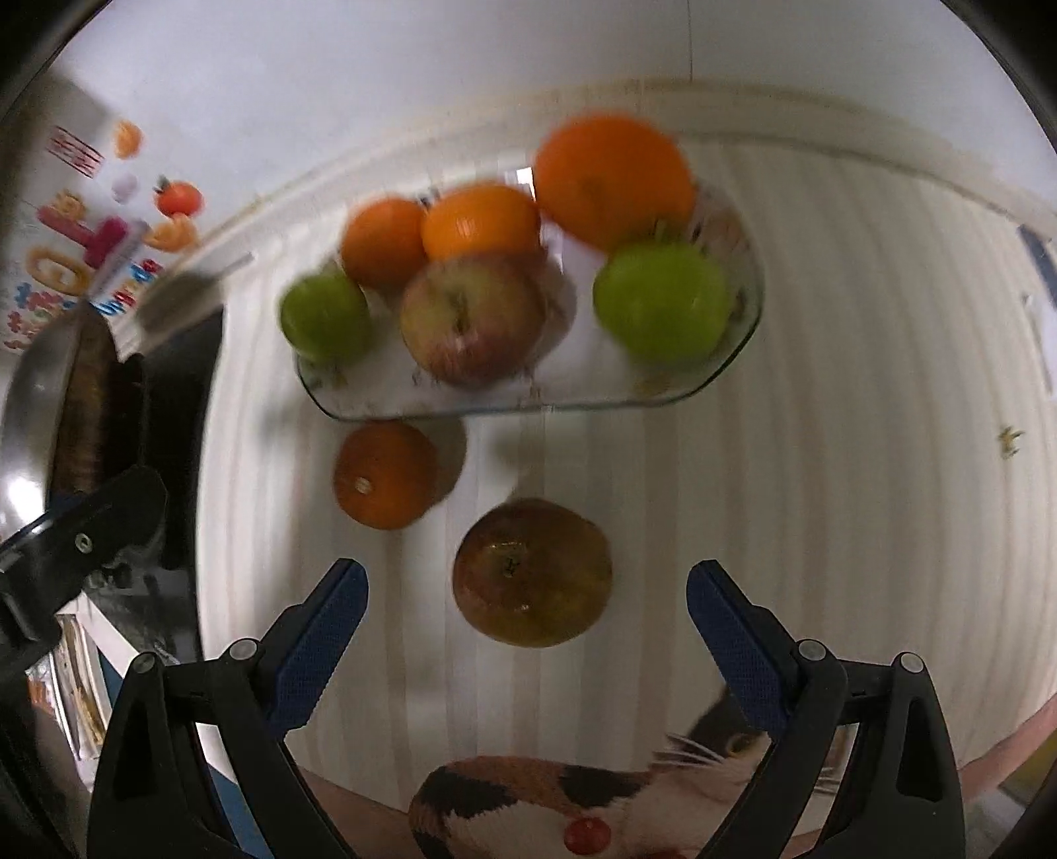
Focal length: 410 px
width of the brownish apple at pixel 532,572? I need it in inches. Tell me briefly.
In reality, the brownish apple at pixel 532,572 is 2.5 inches wide.
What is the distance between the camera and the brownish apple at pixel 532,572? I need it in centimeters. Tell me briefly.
The brownish apple at pixel 532,572 lies at roughly 14.4 centimeters from the camera.
